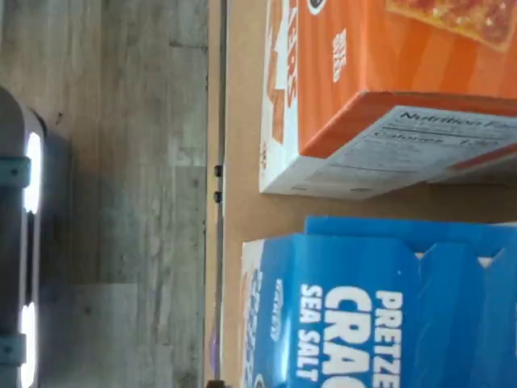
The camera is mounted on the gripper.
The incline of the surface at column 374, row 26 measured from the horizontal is 16°.
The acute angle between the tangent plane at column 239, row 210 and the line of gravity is 90°.
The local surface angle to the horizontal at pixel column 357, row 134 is 89°.
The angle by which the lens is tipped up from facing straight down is 7°.
